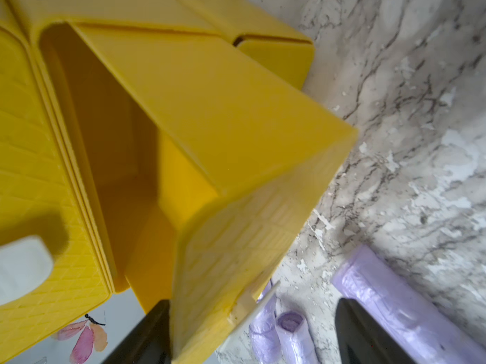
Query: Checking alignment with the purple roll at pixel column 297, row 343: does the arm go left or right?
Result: right
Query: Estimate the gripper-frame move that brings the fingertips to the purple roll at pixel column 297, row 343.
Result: 4.6 cm to the right; 16.1 cm down; 8.6 cm forward
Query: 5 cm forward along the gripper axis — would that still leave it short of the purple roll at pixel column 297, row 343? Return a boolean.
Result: True
